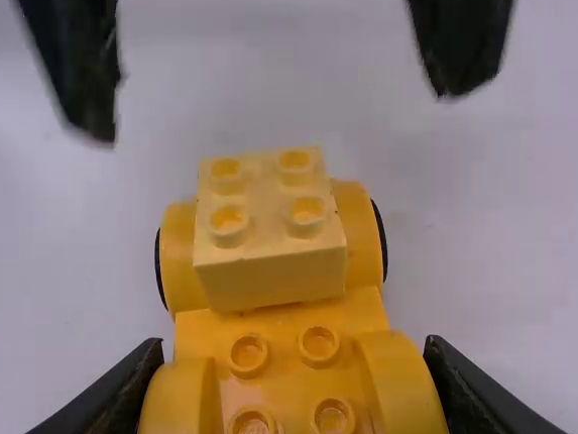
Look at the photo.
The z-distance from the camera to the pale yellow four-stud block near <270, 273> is 8.5 cm.
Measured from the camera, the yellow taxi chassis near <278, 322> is 9.3 cm away.
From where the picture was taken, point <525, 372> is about 10.4 cm away.
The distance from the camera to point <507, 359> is 10.6 cm.
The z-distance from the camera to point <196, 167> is 16.6 cm.
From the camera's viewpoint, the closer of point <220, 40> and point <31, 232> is point <31, 232>.
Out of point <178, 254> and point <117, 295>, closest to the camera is point <178, 254>.
